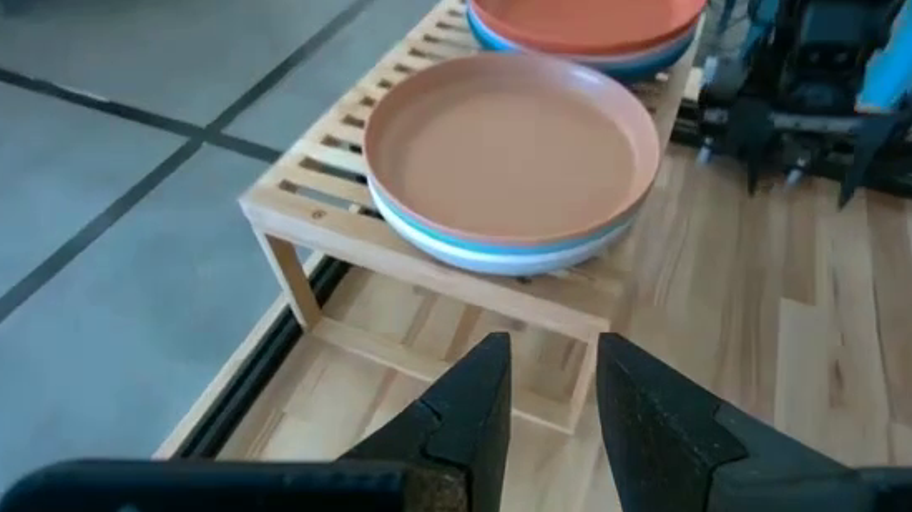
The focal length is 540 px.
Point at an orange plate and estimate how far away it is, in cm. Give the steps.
Position in the image: (514, 140)
Edge pixels: (364, 144), (659, 155)
Apparent size = √((659 - 364)² + (155 - 144)²) = 295 px
True size ≈ 18.3 cm
Distance from the camera = focal length · true size / apparent size = 540 · 18.3 / 295 = 33.5 cm
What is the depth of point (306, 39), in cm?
249.6
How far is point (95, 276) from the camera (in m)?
1.577
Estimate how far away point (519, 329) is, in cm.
49.7
